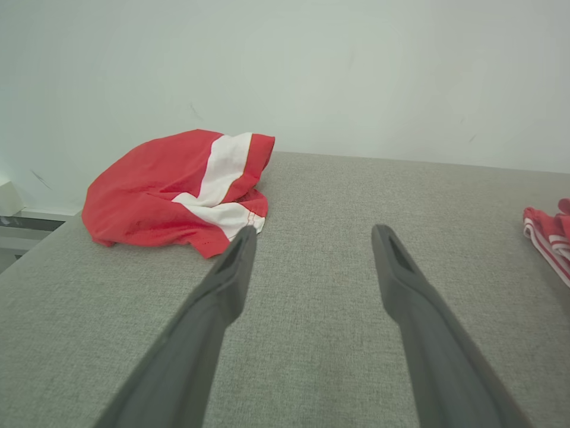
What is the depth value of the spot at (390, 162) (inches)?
16.9 inches
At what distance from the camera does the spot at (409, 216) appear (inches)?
11.4 inches
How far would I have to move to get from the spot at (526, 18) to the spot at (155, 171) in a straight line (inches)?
25.1 inches
